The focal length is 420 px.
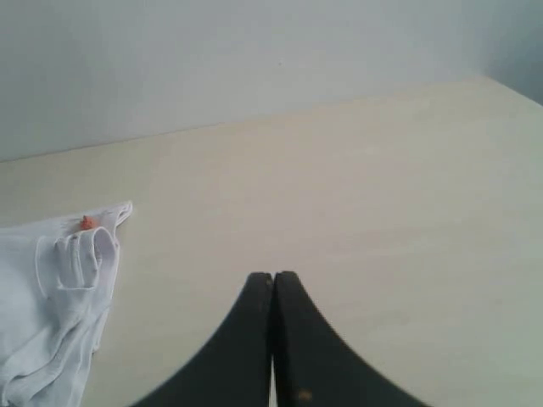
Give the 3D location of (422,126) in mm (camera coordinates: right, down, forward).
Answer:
(208, -83, 572)

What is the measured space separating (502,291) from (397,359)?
0.11 m

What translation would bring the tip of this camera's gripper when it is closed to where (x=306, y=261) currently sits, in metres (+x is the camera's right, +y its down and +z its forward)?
(0.032, 0.035, 0.266)

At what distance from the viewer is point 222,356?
75mm

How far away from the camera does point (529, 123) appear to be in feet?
1.76

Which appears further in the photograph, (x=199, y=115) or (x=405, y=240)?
(x=199, y=115)

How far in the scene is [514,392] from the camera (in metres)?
0.26

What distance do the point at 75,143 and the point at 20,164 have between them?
0.279 feet

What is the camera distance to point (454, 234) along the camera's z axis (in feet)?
1.27

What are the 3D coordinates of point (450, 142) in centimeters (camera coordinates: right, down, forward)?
(22.5, -5.6, 52.6)

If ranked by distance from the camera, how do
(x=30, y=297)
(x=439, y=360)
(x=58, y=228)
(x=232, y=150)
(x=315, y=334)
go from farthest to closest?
1. (x=232, y=150)
2. (x=58, y=228)
3. (x=30, y=297)
4. (x=439, y=360)
5. (x=315, y=334)

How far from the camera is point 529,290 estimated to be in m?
0.33

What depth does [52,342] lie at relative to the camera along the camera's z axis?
1.104 feet

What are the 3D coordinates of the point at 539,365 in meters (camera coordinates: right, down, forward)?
(0.175, 0.116, 0.274)

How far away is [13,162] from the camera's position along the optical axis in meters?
0.66

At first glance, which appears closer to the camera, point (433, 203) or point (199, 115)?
point (433, 203)

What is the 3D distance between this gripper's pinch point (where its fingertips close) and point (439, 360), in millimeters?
219

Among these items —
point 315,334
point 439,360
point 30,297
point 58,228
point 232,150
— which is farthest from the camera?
point 232,150

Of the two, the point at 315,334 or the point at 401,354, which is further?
the point at 401,354

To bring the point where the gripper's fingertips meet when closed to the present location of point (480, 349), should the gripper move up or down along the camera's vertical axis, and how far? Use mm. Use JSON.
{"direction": "down", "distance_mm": 78}

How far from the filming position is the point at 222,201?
48.9cm

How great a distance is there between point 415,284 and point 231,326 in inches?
11.54

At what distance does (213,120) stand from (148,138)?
10.7 centimetres

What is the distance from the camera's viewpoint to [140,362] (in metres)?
0.32

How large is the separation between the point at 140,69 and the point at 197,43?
9.2cm

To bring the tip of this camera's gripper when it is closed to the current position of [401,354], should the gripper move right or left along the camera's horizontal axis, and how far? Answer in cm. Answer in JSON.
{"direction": "right", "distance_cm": 9.1}

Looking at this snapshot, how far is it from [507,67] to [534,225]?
0.41 m
